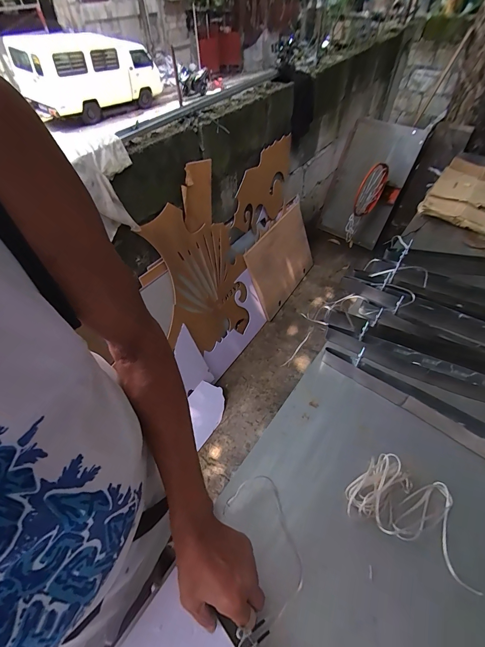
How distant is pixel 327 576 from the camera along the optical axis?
416 mm

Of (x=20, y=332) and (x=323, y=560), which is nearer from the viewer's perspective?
(x=20, y=332)

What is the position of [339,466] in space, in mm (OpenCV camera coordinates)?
(162, 240, 513)

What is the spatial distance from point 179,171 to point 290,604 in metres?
1.134

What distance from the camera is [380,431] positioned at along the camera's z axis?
539 mm

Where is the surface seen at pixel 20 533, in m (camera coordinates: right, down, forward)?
(-0.156, 0.148, 0.215)

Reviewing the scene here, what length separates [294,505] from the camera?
0.479 meters

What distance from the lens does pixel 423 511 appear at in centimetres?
45.1

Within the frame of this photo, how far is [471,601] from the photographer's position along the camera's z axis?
1.292 ft

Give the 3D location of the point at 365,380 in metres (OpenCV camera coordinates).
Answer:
(0.237, 0.109, 0.589)

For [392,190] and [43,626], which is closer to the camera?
[43,626]

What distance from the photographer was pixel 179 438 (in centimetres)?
38.0

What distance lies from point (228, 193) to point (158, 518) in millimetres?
1252

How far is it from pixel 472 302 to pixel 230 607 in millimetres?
731

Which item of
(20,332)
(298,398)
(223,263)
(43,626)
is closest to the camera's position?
(20,332)

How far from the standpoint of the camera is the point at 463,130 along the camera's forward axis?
1.586 meters

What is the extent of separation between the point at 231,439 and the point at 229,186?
109.5 centimetres

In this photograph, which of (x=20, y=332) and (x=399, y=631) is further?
(x=399, y=631)

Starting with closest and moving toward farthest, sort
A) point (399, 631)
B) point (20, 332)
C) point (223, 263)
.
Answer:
point (20, 332) < point (399, 631) < point (223, 263)

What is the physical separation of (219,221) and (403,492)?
1.130 metres

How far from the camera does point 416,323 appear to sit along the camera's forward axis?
66.6 centimetres

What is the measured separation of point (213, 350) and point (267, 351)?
34.0 centimetres

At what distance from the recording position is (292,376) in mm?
1525
